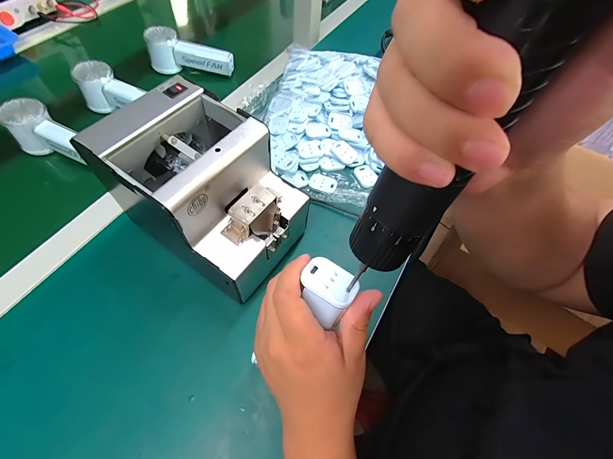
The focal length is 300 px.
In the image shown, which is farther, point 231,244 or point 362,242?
point 231,244

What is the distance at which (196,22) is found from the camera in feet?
3.586

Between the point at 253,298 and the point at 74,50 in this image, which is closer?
the point at 253,298

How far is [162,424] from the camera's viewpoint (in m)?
0.281

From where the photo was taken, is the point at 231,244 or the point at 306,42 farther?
the point at 306,42

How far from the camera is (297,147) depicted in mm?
459

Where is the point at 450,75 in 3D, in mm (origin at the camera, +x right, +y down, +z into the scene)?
(42, -45, 87)

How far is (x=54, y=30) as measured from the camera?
2.100 ft

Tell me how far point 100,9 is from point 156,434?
864 millimetres

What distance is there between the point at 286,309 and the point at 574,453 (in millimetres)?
194

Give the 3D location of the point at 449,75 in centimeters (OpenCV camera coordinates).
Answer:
(4.1, -4.5, 8.7)

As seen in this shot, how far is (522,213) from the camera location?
0.597ft

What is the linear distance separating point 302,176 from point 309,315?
28.0cm

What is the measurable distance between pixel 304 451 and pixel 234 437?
0.099 m

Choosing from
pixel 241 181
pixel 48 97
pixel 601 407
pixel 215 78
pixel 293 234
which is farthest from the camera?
pixel 48 97

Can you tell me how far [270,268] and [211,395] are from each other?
0.137 metres

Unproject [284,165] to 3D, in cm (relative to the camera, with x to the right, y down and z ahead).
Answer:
(-3.2, -9.4, 44.0)

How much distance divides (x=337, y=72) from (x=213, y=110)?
0.288 metres

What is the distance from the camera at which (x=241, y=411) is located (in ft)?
0.946

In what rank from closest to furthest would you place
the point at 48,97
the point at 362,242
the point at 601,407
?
the point at 362,242, the point at 601,407, the point at 48,97

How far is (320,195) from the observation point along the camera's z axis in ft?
1.400

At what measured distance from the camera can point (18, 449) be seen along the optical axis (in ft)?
0.848

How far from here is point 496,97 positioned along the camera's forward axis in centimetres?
8.8
